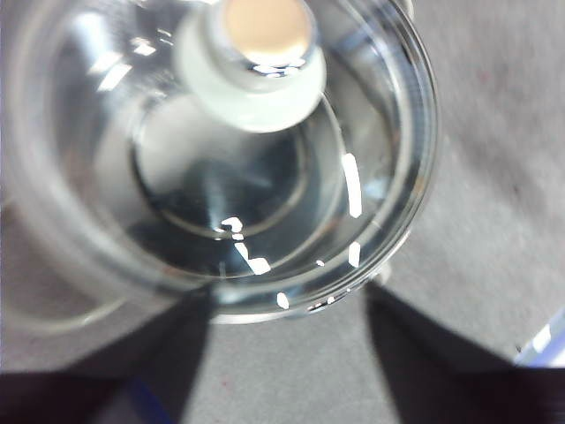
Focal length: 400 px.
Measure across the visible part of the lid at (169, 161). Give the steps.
Actual span ≈ 22.4 cm
Edges: (7, 161), (433, 161)
Span in the image = 433 − 7 = 426 px
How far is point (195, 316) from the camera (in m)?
0.11
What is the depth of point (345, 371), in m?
0.34
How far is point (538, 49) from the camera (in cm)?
48.6
